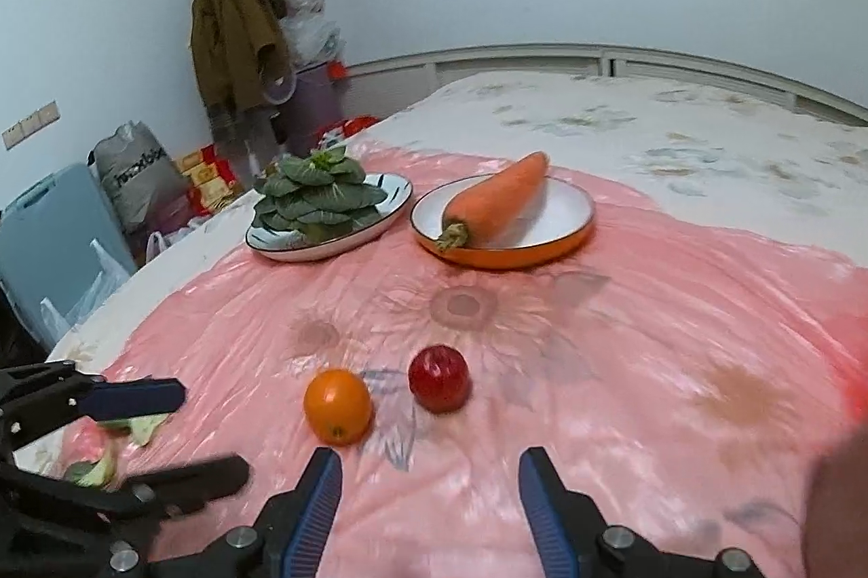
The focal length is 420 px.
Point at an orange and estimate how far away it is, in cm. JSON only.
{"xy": [338, 408], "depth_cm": 22.0}
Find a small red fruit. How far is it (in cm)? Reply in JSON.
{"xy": [440, 380], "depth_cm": 22.0}
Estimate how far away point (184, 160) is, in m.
1.425
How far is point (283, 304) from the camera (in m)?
0.330
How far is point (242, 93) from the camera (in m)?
1.342
